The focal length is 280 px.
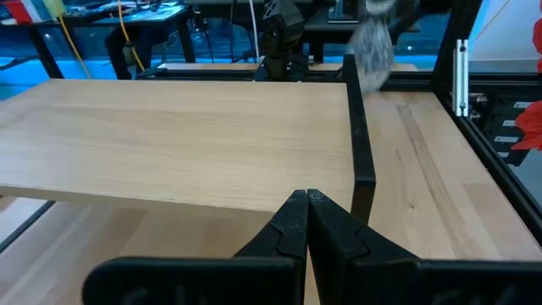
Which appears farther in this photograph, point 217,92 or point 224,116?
point 217,92

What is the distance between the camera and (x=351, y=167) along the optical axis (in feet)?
0.656

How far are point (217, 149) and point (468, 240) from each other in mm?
305

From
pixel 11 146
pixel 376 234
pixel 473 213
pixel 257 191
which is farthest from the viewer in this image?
pixel 473 213

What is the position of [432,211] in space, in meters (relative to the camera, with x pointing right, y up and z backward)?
(0.205, -0.072, -0.350)

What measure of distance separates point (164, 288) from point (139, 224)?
0.368 meters

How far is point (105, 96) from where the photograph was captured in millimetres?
322

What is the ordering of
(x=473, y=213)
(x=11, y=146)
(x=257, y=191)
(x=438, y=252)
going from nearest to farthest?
(x=257, y=191), (x=11, y=146), (x=438, y=252), (x=473, y=213)

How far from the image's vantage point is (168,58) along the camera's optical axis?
2.715 metres

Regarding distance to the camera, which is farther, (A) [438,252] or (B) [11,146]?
(A) [438,252]

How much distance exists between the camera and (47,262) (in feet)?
1.047

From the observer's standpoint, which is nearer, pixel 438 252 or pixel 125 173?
pixel 125 173

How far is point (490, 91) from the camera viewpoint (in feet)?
1.936

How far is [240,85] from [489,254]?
341mm

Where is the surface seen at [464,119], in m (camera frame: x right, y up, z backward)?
(0.362, 0.069, -0.514)

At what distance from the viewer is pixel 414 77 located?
0.645 metres

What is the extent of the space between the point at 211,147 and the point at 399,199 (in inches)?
10.69

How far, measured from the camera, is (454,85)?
0.538 metres

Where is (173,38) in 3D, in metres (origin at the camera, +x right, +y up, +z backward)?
(-0.956, 1.114, -2.596)

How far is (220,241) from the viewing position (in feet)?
1.084

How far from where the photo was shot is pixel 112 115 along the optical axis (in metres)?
0.283

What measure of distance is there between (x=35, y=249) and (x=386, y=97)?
0.659m

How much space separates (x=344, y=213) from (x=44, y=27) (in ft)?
8.162
